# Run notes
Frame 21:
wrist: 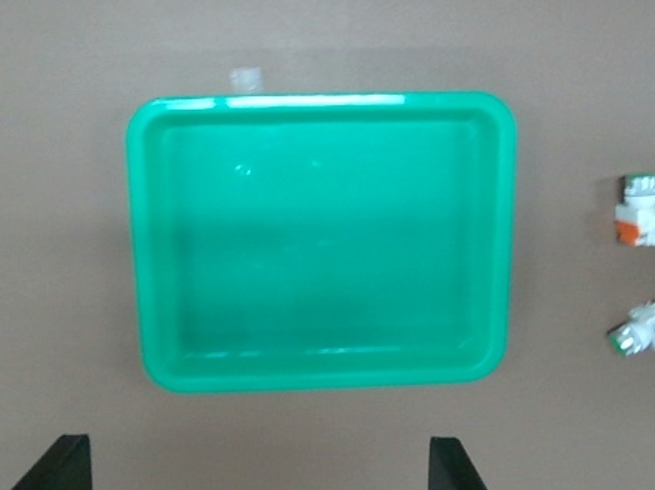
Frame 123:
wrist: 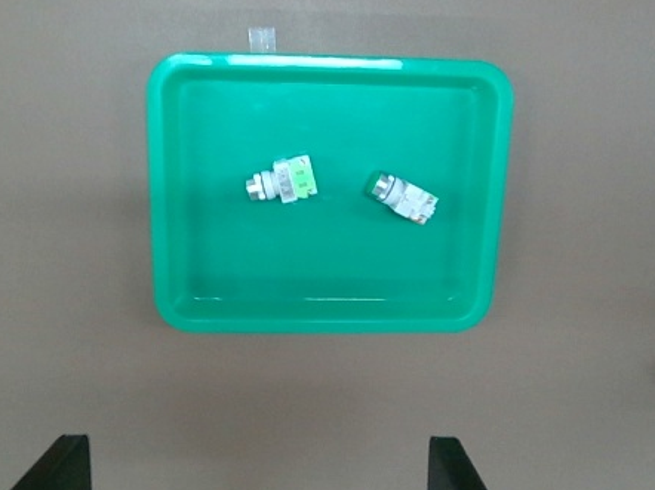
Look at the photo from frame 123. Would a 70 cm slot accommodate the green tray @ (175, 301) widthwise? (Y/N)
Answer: Y
